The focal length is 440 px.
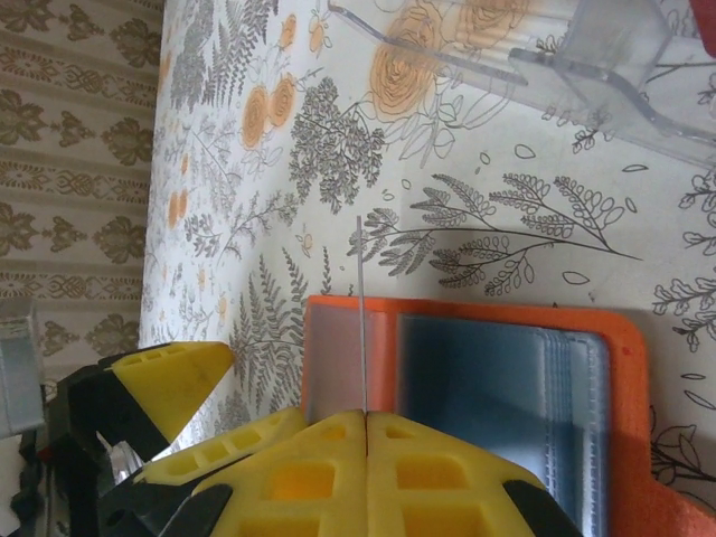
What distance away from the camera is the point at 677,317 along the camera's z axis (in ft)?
0.28

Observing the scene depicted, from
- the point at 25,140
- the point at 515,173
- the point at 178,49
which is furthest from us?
the point at 25,140

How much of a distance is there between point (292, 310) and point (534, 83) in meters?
0.15

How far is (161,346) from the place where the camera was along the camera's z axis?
26.1 cm

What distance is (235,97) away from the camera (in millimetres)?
312

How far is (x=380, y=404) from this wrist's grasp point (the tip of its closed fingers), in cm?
5.7

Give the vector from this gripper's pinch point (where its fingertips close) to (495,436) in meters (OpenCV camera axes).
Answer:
(0.033, 0.007, 0.017)

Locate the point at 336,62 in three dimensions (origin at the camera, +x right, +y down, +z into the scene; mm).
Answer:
(-12, -95, 201)

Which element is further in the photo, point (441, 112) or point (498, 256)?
point (441, 112)

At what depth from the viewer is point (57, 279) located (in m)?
0.58

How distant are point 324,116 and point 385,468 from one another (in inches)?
6.83

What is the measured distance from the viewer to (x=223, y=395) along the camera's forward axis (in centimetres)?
29.9

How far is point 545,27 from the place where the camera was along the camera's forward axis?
114mm

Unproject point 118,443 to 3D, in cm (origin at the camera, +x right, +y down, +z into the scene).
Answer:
(-13.4, 9.6, 23.7)

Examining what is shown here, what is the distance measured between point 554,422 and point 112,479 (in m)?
0.20

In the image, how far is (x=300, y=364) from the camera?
212 mm

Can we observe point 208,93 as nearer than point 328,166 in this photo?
No

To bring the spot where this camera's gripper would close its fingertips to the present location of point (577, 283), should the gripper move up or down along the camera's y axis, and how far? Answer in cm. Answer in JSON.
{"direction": "up", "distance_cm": 3.2}

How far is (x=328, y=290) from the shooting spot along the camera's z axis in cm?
19.5

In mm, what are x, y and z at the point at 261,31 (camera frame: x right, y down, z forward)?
(-65, -153, 280)

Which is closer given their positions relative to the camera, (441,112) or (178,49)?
(441,112)

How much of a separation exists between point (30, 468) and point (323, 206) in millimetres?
162

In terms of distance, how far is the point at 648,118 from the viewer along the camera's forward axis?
93mm

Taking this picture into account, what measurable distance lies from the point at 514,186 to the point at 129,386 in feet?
0.73

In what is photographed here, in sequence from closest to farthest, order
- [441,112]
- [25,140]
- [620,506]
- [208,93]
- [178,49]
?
[620,506] < [441,112] < [208,93] < [178,49] < [25,140]

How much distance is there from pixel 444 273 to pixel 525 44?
0.07 meters

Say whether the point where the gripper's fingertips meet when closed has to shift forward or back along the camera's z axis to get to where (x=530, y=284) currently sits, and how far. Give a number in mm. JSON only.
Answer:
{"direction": "forward", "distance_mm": 20}
